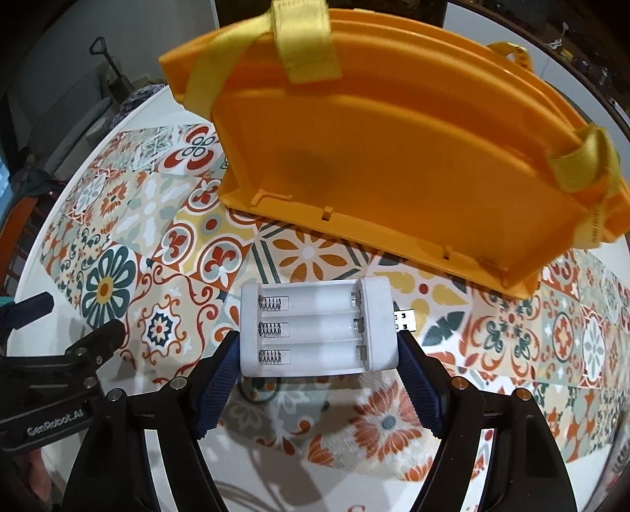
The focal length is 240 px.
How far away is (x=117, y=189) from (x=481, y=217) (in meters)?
0.393

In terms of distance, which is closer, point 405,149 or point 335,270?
point 405,149

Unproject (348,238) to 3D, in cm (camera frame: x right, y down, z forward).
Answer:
(2.1, -2.4, 17.3)

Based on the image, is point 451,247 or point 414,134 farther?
point 451,247

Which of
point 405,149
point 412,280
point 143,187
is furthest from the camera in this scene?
point 143,187

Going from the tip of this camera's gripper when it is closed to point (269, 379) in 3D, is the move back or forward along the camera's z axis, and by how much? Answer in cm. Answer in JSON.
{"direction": "forward", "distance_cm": 2.0}

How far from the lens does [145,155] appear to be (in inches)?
10.00

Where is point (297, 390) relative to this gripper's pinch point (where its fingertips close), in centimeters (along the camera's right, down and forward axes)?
(-1.5, 4.2, 1.7)

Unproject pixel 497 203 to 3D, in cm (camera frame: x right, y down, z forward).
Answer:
(9.7, -3.7, 10.2)

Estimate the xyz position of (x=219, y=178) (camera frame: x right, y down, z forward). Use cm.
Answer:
(-9.9, -9.4, 21.9)

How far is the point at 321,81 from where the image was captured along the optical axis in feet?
0.245

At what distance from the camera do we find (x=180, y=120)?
0.284m

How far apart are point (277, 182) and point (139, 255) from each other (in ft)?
0.498

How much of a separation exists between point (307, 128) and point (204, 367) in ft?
0.389

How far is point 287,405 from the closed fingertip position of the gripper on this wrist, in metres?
0.057

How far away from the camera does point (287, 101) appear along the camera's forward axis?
8.9 centimetres

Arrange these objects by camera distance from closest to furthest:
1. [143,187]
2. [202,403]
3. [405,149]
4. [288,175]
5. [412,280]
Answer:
[202,403] < [405,149] < [288,175] < [412,280] < [143,187]

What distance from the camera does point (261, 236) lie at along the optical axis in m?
0.192

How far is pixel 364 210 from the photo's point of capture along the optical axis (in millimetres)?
164

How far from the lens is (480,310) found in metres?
0.163

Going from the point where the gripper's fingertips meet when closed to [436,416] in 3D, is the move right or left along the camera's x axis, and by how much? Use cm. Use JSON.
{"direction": "right", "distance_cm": 3.8}

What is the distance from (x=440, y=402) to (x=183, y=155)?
0.332 meters

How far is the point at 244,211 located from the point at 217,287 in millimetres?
71

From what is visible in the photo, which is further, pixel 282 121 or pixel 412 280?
pixel 412 280

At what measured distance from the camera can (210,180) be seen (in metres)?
0.219

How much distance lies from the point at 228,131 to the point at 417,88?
104 mm

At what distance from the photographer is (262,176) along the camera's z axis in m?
0.165
